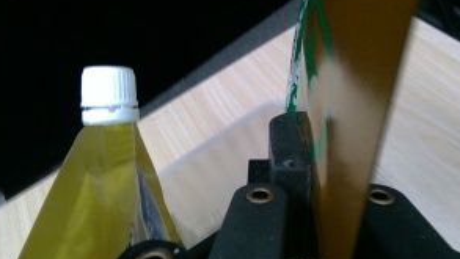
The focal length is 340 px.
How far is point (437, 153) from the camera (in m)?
0.29
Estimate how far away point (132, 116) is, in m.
0.13
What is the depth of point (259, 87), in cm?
37.4
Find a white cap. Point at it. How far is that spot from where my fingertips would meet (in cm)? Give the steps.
Where the fingertips would meet: at (292, 134), depth: about 11.2 cm
White cap: at (109, 102), depth: about 12.7 cm
Ahead = object depth - fingertip depth = 12.7 - 11.2 = 1.5 cm
Right of the fingertips: about -6.7 cm
Down from the fingertips: about -1.1 cm
Distance = sqrt(ahead^2 + right^2 + down^2) = sqrt(1.5^2 + (-6.7)^2 + (-1.1)^2) = 7.0 cm
